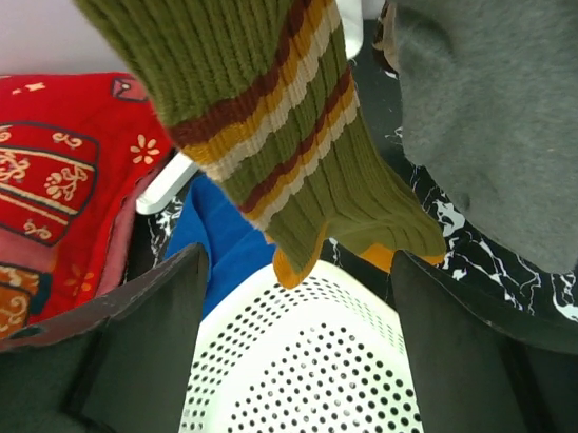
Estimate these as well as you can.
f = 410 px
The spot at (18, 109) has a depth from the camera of 0.499 metres.
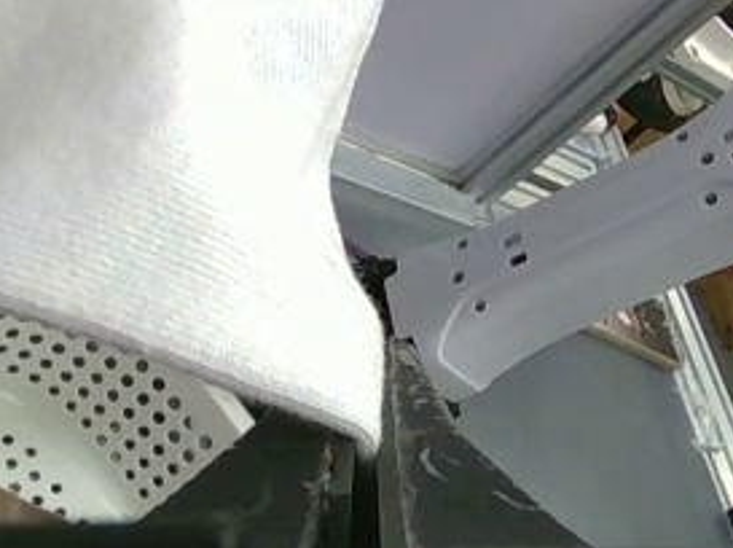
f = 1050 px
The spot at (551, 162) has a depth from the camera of 1.036 metres.
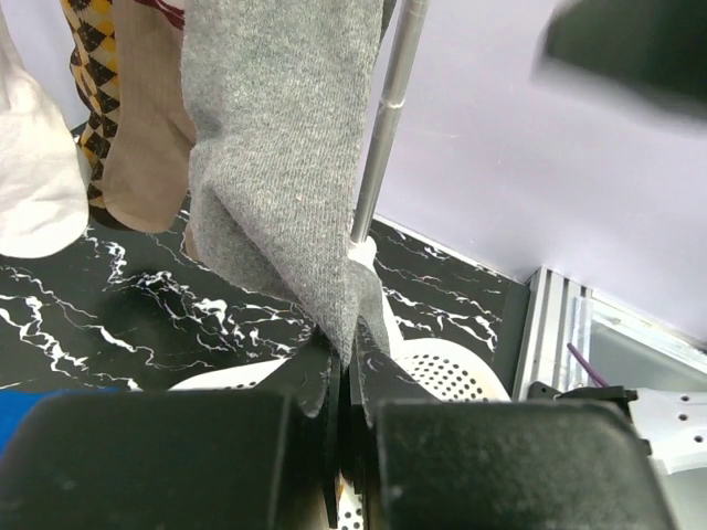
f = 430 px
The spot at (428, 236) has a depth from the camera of 0.747 metres.
